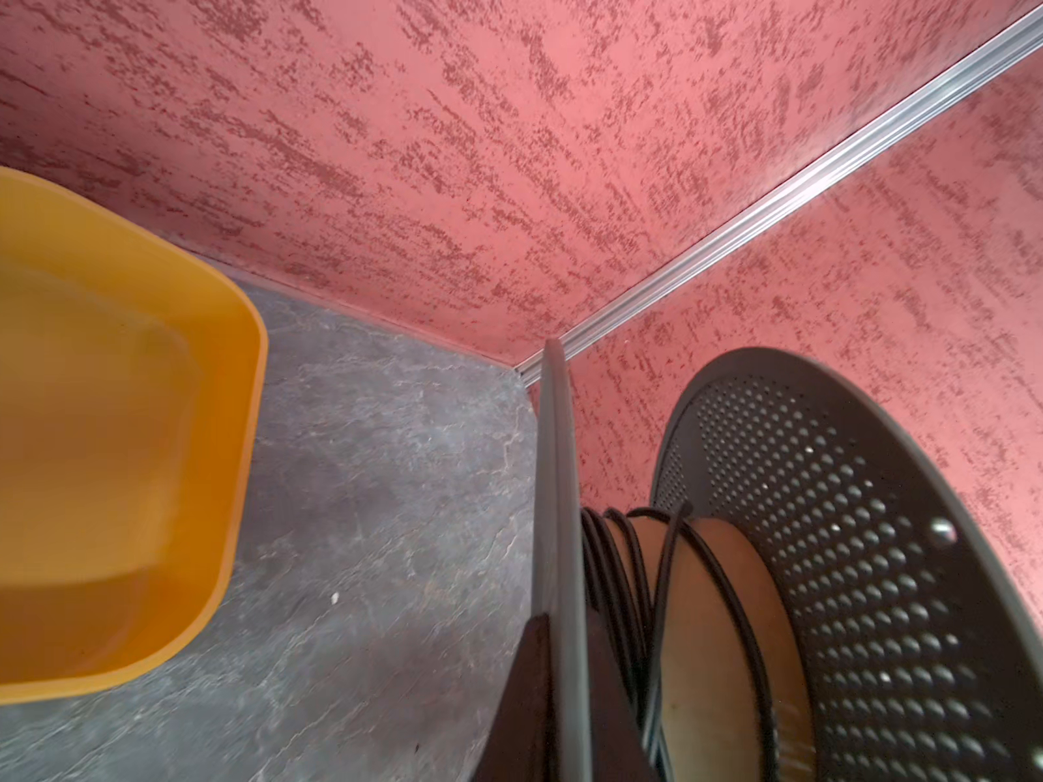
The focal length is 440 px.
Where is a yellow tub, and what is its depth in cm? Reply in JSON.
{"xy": [103, 343], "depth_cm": 28.9}
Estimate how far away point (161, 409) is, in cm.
30.0
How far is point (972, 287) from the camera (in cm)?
60.0
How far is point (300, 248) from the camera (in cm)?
43.9
